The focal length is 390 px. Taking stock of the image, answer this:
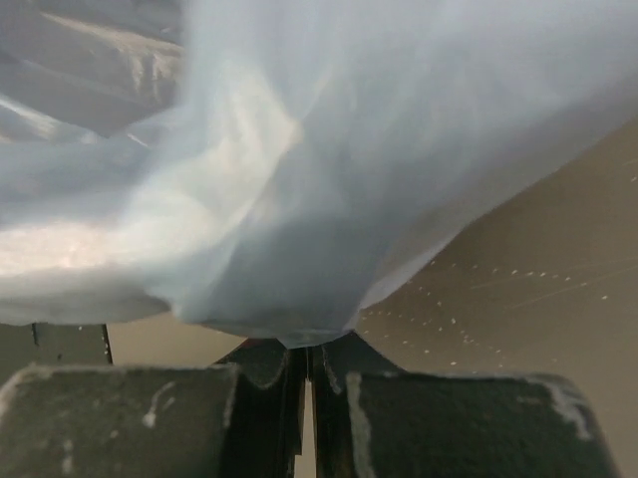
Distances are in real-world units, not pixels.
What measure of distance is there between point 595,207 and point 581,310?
0.246ft

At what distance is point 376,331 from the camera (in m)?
0.296

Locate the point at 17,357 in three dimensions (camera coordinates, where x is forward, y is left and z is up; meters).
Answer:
(0.328, 0.256, -0.098)

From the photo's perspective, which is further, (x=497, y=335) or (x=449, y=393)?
(x=497, y=335)

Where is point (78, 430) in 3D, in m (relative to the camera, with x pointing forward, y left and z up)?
(0.030, 0.019, -0.015)

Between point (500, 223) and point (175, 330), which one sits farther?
point (175, 330)

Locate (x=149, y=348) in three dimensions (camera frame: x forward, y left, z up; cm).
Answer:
(31.9, 13.9, -8.7)

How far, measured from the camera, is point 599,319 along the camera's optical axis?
27.5cm

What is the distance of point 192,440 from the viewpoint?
0.030 m

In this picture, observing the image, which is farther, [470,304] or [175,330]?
[175,330]

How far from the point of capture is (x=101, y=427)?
0.030m

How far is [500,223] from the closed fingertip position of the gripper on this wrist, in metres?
0.200

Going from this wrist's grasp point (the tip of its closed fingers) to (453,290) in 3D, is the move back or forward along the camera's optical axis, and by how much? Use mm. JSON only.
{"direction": "forward", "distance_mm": 141}

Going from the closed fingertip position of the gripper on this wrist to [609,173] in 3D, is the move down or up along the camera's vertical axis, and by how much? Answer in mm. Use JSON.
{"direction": "up", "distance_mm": 70}

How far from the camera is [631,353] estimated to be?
271mm

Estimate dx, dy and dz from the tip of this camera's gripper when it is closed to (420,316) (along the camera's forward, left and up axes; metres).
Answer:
(0.143, -0.079, -0.035)

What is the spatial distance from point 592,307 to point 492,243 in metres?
0.082

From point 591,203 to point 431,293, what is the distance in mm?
133

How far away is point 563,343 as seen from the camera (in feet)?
0.910

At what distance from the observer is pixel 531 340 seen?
28.0 centimetres

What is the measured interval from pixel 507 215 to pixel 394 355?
0.134 metres

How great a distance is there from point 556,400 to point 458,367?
27.8cm

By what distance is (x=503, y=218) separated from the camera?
28.8cm

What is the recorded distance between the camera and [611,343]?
27.3cm

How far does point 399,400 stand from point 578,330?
30.8cm
